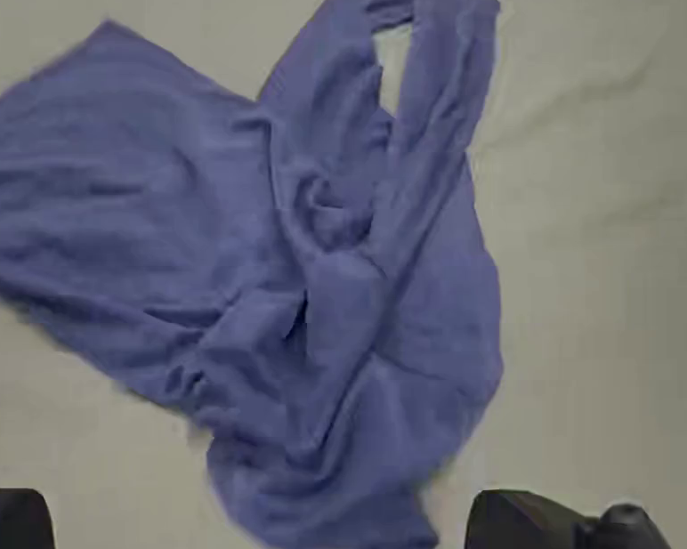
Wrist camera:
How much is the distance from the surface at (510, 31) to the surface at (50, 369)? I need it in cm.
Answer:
57.3 centimetres.
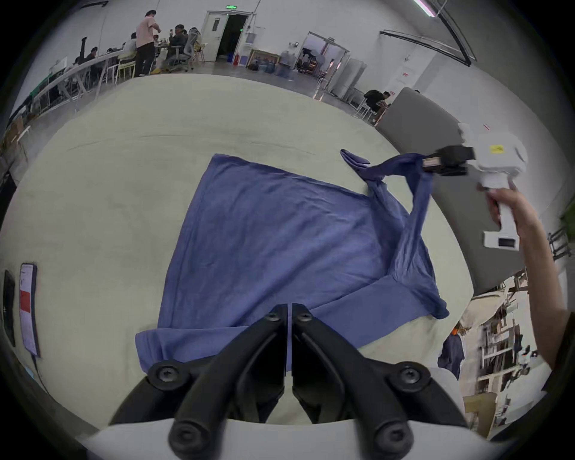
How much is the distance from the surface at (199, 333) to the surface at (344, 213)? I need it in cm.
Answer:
32.4 centimetres.
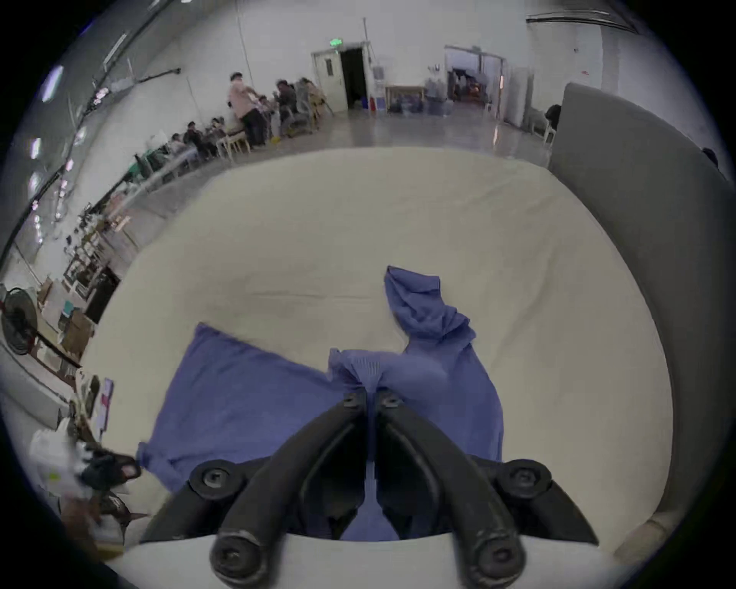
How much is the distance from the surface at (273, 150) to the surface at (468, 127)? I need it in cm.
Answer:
375.9 centimetres.
